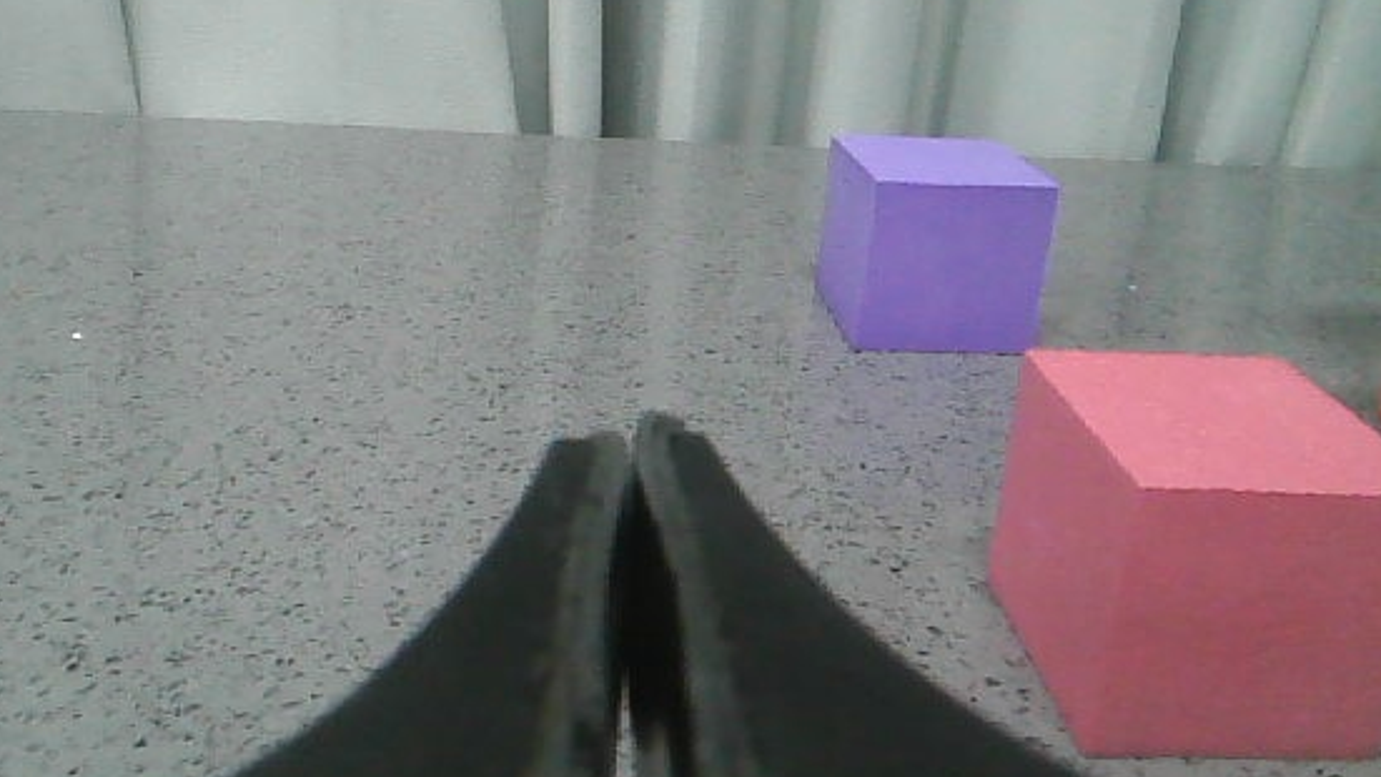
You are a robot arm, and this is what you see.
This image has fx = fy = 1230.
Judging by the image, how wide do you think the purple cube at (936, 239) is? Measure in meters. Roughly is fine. Approximately 0.08 meters.
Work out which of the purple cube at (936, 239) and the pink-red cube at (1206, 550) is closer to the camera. The pink-red cube.
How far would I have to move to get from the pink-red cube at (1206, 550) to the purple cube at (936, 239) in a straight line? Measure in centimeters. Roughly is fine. Approximately 19 centimeters.
